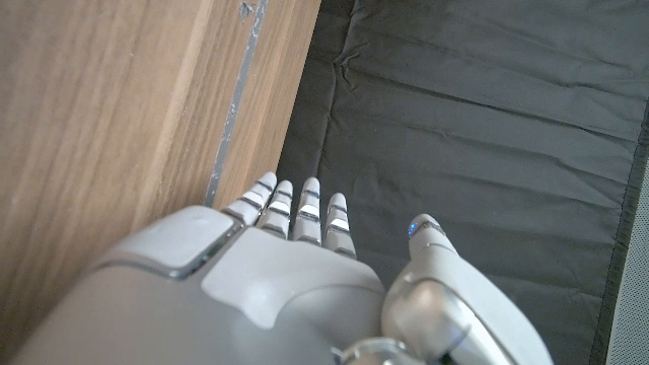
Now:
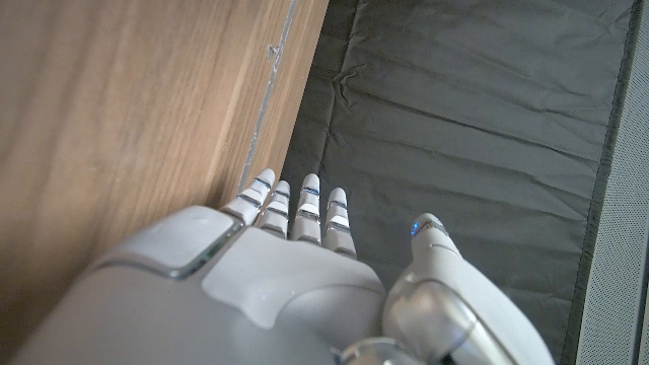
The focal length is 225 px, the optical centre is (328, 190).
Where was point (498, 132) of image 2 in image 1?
[518, 111]
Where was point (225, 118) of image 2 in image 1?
[180, 77]
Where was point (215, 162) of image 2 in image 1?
[171, 132]
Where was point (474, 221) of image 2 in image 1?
[490, 210]
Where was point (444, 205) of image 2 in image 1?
[458, 192]
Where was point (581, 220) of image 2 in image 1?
[614, 208]
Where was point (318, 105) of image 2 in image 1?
[319, 88]
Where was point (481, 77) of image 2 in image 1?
[498, 50]
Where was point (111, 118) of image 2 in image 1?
out of view
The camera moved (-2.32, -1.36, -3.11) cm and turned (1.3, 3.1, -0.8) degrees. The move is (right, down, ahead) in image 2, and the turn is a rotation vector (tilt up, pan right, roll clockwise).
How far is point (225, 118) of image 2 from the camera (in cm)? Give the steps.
Same point in image 1: (180, 77)
Lens distortion: small, but non-square pixels can throw off triangulation
Depth by eye ≈ 17.1 cm
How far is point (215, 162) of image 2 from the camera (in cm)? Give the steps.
Same point in image 1: (171, 132)
Lens distortion: small
Corrected for the turn = (171, 132) rotated by (-1.3, -3.1, 0.8) degrees = (154, 133)
Shift in x = 154 − 215 = -61 px
Pixels from centre = 154 − 328 = -174 px
Depth = (focal length × move right − pixels from centre × move ahead) / shift = (225 × (-2.32) − (-174) × (-3.11)) / (-61) = (-522 − 541.14) / (-61) = -1063.14 / (-61) = 17.4 cm
